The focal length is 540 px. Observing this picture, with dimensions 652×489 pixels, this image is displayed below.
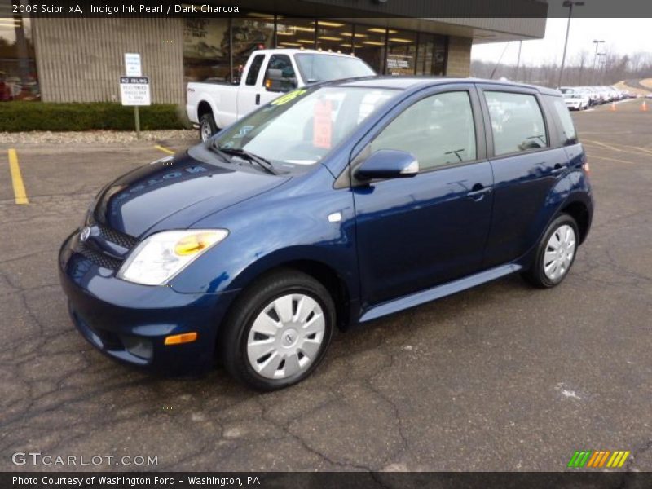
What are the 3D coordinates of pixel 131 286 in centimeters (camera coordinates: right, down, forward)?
(-91, 20, 252)

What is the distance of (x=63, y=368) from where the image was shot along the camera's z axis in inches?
119

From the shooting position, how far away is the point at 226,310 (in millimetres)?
2607

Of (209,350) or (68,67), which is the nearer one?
(209,350)

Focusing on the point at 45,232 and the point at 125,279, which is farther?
the point at 45,232

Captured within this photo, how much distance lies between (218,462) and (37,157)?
863cm

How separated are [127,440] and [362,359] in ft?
4.63

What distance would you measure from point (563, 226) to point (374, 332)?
6.22ft

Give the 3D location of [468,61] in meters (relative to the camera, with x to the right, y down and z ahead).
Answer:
(6.11, -7.85, 23.09)

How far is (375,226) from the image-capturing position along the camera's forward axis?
3061 millimetres

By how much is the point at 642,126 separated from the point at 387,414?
2467cm

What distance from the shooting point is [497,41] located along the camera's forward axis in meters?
24.2

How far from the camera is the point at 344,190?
9.75 feet

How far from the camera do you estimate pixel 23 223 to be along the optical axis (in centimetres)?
556

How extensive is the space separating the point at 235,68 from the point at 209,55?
2.79 feet

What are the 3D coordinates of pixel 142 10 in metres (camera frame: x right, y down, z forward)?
(-4.79, -6.10, 14.02)

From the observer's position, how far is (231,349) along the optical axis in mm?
2664

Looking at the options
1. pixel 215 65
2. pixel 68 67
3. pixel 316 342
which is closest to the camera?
pixel 316 342

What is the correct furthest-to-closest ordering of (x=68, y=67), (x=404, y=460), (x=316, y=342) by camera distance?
(x=68, y=67)
(x=316, y=342)
(x=404, y=460)

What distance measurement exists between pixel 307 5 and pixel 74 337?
1363cm

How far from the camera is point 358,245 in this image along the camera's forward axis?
9.85ft

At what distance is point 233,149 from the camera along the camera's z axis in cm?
358
